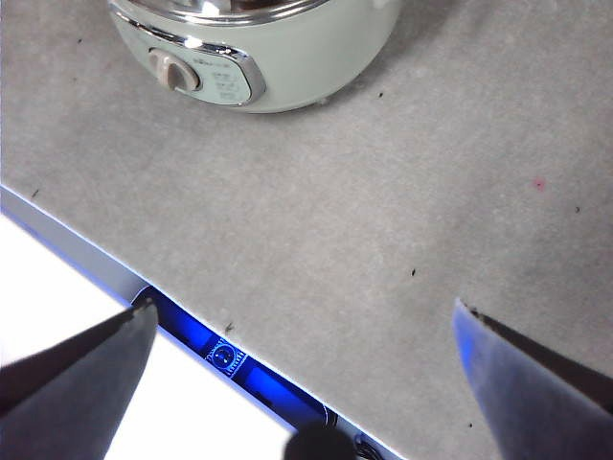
Operator: What's the left-right and up-down distance between where the gripper is pointing and the pot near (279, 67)?
Robot: 1.0in left, 2.7in up.
Operator: What's the approach distance from the fingertips to the pot?
Robot: 9.2in.
